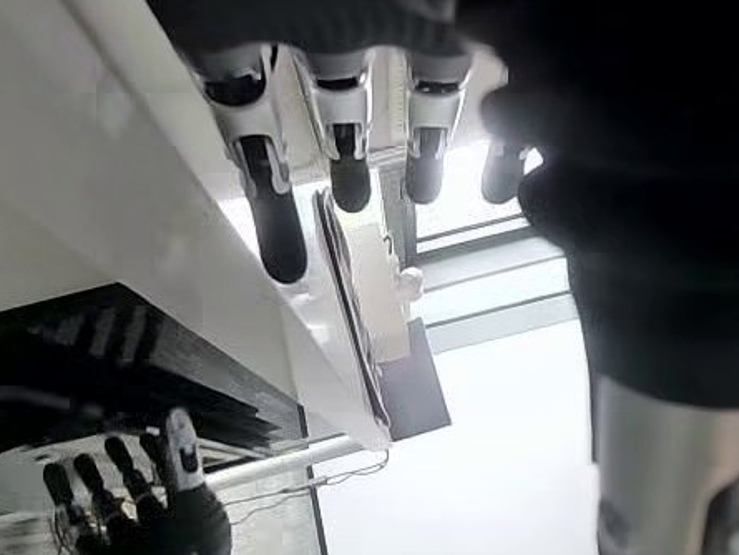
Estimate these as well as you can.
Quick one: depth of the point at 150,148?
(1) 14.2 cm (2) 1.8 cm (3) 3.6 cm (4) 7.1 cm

1

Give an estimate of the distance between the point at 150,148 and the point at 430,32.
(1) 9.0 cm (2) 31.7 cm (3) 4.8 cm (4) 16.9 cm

1

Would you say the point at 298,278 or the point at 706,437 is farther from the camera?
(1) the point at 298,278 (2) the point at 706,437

1

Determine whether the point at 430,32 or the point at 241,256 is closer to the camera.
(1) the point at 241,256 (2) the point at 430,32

2

